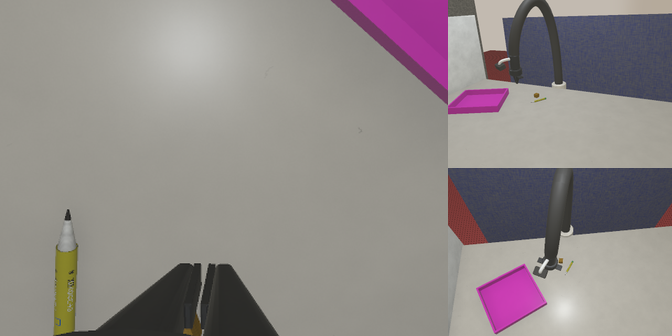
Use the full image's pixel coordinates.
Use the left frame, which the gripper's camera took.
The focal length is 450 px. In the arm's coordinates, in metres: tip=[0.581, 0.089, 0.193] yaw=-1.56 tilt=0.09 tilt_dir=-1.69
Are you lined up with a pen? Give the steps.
Pen: at (65, 279)
Going straight down, the gripper lands at: (213, 136)
Gap right in the picture ~ -0.071 m
Gap up in the picture ~ -0.068 m
Picture right, in the arm's axes = (cos(yaw), sin(yaw)) = (cos(-1.56), sin(-1.56)) = (0.011, -1.000)
Picture up, in the arm's axes = (-sin(yaw), cos(yaw)) = (1.000, 0.011)
Move = gap right * picture right + gap up * picture up = -0.071 * (0.011, -1.000) + (-0.068) * (1.000, 0.011) = (-0.069, 0.070) m
Goal = tip + move = (0.581, 0.089) + (-0.069, 0.070) = (0.512, 0.159) m
Distance to move = sqrt((-0.069)**2 + 0.070**2) = 0.098 m
Lined up (within 0.02 m)? 0.098 >= 0.02, so no
